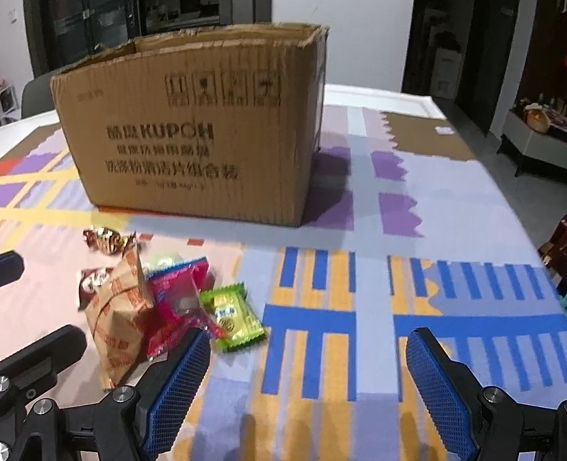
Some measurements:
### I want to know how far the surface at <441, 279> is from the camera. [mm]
214 millimeters.

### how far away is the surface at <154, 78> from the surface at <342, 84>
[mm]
1262 millimeters.

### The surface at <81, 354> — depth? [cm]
10.6 centimeters.

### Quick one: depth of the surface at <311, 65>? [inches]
7.0 inches.

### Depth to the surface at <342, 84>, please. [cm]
126.5 centimeters.

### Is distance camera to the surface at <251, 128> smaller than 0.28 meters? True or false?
True.

